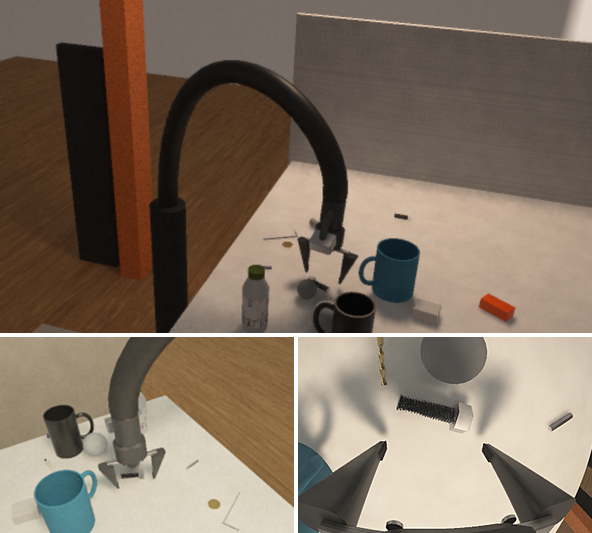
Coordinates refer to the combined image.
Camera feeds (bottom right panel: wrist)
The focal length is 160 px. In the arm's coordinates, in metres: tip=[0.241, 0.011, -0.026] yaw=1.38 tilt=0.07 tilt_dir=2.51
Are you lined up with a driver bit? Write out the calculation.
Driver bit: at (560, 421)
Going straight down, the gripper lands at: (434, 440)
Gap right in the image ≈ 0.128 m
Gap up in the image ≈ 0.021 m
Image right, in the arm's axes = (cos(yaw), sin(yaw)) = (cos(1.38), sin(1.38)) = (0.190, 0.982)
Image up, in the arm's axes = (-sin(yaw), cos(yaw)) = (-0.982, 0.190)
Move = gap right · image right + gap up · image up = 0.128 · (0.190, 0.982) + 0.021 · (-0.982, 0.190) = (0.004, 0.130) m
Target = tip + move = (0.241, 0.011) + (0.004, 0.130) = (0.245, 0.141) m
Distance to move = √(0.004² + 0.130²) = 0.130 m
Lined up (within 0.02 m)? 0.130 ≥ 0.02, so no
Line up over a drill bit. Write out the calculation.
Drill bit: at (380, 345)
Going straight down, the gripper lands at: (434, 440)
Gap right in the image ≈ -0.040 m
Gap up in the image ≈ 0.072 m
Image right, in the arm's axes = (cos(yaw), sin(yaw)) = (cos(1.38), sin(1.38)) = (0.190, 0.982)
Image up, in the arm's axes = (-sin(yaw), cos(yaw)) = (-0.982, 0.190)
Move = gap right · image right + gap up · image up = -0.040 · (0.190, 0.982) + 0.072 · (-0.982, 0.190) = (-0.078, -0.026) m
Target = tip + move = (0.241, 0.011) + (-0.078, -0.026) = (0.163, -0.015) m
Distance to move = √((-0.078)² + (-0.026)²) = 0.082 m
Lined up before moving (within 0.02 m)? 0.082 ≥ 0.02, so no
